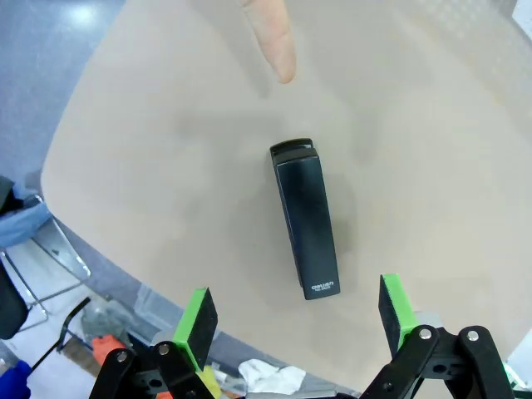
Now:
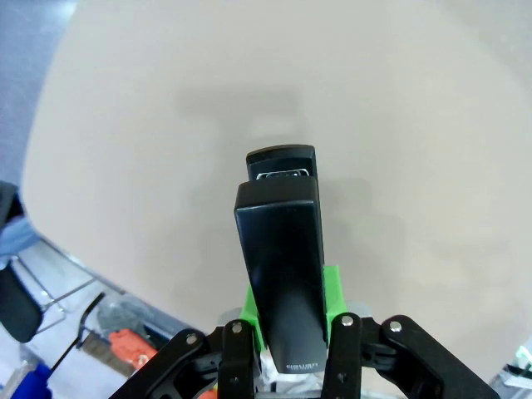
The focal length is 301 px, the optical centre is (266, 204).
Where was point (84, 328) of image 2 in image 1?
[67, 331]
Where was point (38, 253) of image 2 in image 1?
[26, 252]
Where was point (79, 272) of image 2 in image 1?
[67, 274]
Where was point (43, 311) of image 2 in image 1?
[28, 309]
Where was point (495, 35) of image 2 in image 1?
[488, 67]
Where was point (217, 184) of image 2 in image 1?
[238, 181]
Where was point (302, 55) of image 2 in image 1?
[323, 74]
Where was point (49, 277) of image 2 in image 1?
[35, 276]
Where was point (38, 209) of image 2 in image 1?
[57, 193]
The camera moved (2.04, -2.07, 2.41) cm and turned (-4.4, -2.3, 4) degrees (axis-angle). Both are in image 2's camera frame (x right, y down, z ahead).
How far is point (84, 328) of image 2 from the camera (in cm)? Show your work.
In image 1: (67, 331)
Lens distortion: too large to triangulate
Depth by eye ≈ 129.1 cm
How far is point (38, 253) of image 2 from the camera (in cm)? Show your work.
In image 1: (26, 252)
Lens distortion: too large to triangulate
Depth by eye ≈ 137.2 cm
